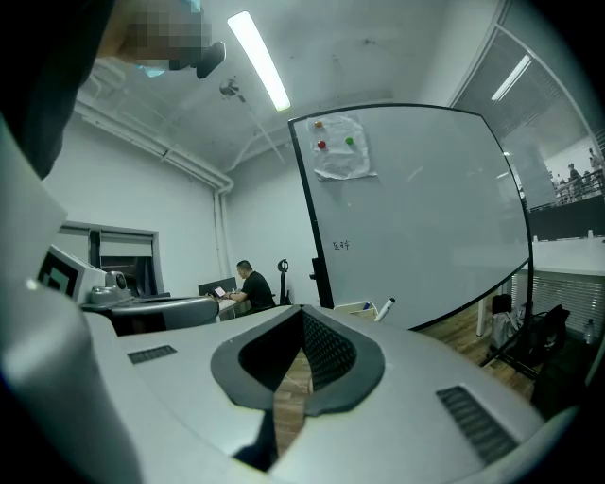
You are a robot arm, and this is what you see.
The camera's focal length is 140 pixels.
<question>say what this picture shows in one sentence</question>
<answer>A fisheye view of an office-like room with a big whiteboard, a person in a dark top sitting at a desk in the back, and pale grey equipment in the foreground.</answer>
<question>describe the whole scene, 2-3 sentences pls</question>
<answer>It's a wide fisheye shot of a white-walled room with pipes along the wall and a bright strip light overhead. A large black-framed whiteboard with a sheet of paper stuck on it stands right of centre, and someone is seated at a desk further back on the left. Pale grey equipment with a dark-rimmed opening fills the foreground, and part of another person with a blurred face shows at the top left.</answer>
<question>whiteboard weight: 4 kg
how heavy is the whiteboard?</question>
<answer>4 kg</answer>
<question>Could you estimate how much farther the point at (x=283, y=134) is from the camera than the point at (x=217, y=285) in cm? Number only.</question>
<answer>46</answer>
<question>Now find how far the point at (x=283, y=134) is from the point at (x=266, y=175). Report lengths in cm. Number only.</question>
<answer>91</answer>
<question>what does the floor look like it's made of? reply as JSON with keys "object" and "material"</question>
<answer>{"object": "floor", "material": "wood or wood-look planks"}</answer>
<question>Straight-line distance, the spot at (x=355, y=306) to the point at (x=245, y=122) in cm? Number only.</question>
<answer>315</answer>
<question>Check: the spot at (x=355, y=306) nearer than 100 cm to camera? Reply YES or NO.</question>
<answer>YES.</answer>
